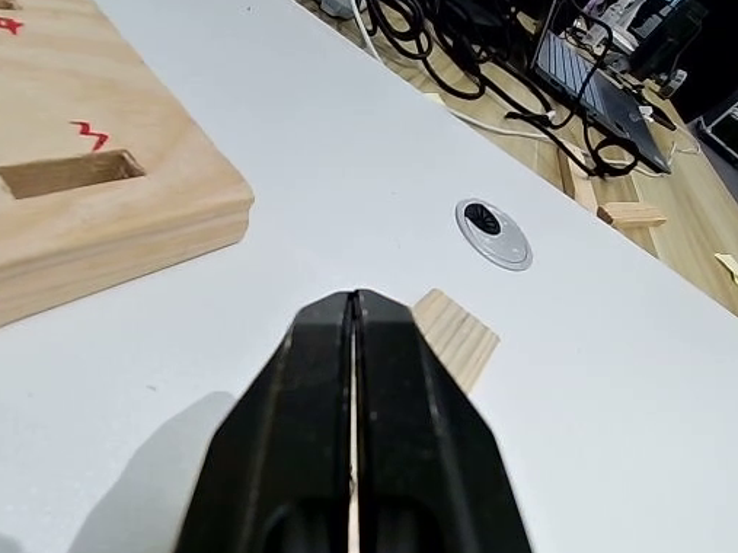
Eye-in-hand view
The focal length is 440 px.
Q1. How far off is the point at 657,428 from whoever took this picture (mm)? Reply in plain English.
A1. Roughly 242 mm.

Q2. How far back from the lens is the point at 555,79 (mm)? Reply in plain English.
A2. Roughly 608 mm.

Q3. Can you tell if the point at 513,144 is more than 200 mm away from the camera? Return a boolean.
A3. true

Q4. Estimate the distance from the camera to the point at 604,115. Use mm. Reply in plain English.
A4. Maybe 631 mm.

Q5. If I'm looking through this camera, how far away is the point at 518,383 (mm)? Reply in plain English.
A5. Looks like 209 mm.

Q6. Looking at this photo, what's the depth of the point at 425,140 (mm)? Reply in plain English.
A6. 317 mm.

